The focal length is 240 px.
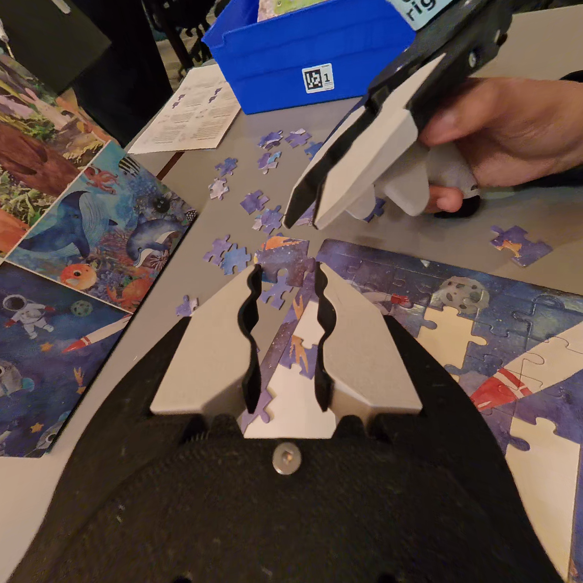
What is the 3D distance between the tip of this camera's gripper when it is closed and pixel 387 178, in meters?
0.072

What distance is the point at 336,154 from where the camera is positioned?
16.3cm

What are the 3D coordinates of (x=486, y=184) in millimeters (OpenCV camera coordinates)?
(147, -81, 185)

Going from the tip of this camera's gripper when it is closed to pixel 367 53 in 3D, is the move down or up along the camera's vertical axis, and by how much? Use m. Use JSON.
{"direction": "up", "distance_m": 0.272}

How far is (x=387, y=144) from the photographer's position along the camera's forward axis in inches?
4.51

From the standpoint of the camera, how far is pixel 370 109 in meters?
0.161

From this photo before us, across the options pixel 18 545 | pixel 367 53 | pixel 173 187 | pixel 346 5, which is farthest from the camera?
pixel 173 187

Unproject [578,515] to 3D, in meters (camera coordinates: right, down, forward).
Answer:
(0.151, 0.118, 0.128)

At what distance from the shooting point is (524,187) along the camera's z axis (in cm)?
21.6

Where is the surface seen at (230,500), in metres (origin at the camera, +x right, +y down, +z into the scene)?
(-0.011, 0.038, 0.044)

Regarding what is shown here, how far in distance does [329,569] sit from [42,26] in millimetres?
439

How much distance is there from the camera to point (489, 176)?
179mm

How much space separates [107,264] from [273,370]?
21.1 centimetres

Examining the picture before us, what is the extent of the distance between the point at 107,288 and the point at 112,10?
2.796ft

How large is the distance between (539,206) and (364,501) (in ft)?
0.903

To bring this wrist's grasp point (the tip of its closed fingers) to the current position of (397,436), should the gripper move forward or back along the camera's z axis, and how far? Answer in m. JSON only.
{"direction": "back", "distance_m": 0.095}

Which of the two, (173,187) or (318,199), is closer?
(318,199)

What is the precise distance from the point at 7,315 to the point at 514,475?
15.42 inches

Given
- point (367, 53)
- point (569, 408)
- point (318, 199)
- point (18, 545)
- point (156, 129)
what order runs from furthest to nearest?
point (156, 129), point (367, 53), point (18, 545), point (569, 408), point (318, 199)

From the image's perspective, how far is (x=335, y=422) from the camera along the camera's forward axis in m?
0.179

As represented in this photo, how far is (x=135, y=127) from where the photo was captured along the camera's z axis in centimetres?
79.9

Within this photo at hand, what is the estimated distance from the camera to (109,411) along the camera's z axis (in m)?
0.062

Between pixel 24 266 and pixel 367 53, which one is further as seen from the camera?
pixel 367 53

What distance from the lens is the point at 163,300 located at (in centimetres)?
28.0

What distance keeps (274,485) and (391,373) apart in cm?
4.4

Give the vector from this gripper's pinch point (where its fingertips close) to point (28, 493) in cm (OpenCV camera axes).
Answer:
(-23.9, 19.9, 7.0)

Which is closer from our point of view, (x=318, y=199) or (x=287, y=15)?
(x=318, y=199)
